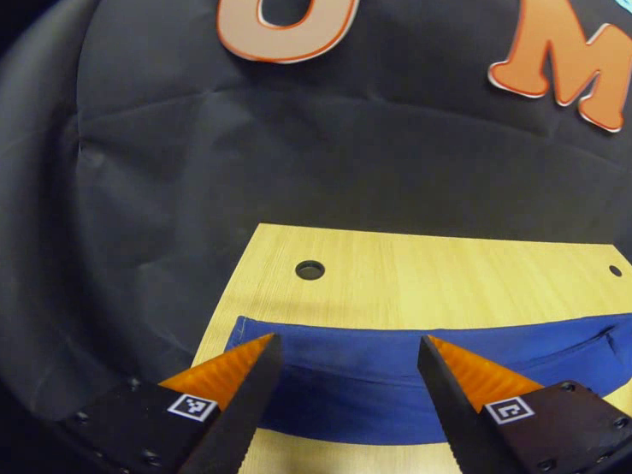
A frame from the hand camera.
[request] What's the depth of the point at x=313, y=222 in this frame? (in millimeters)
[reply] 594
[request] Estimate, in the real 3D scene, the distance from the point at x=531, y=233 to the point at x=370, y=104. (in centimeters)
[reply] 50.9
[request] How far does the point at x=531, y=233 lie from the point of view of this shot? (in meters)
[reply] 0.508
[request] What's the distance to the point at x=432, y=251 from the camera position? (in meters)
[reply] 0.532
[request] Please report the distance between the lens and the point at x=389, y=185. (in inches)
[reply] 19.0
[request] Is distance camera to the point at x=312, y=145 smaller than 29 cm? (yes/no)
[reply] No
